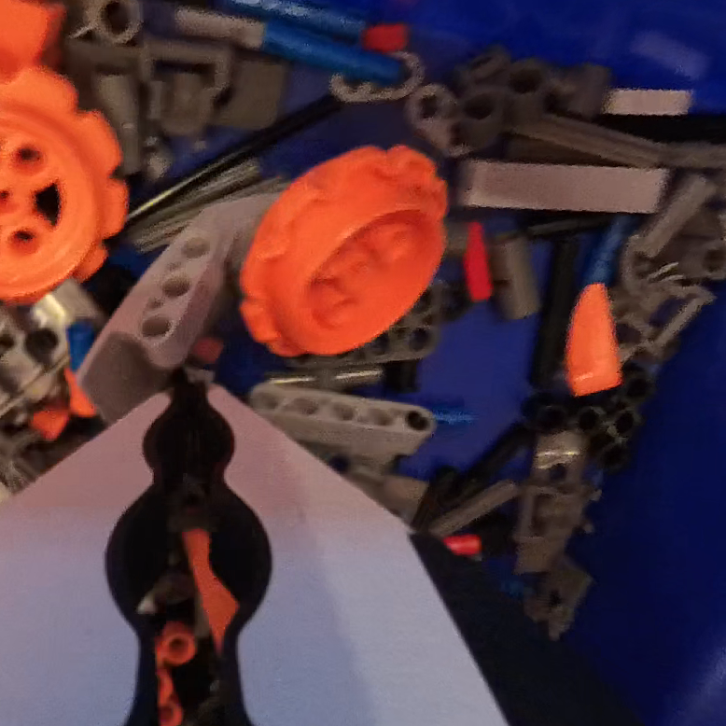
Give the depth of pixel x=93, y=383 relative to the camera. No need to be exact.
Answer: 0.12m
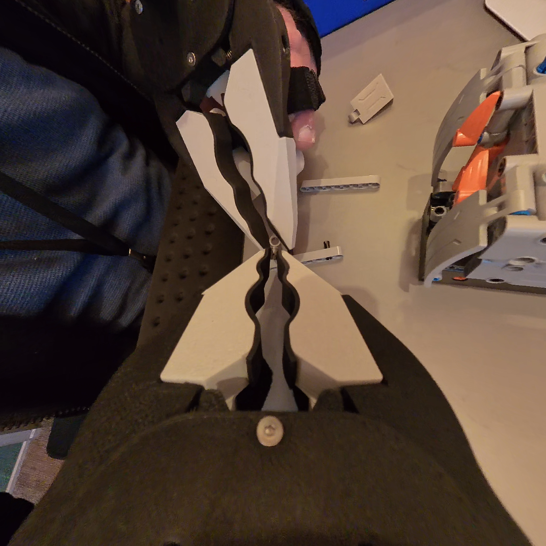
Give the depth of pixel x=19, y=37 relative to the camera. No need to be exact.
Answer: 0.19m
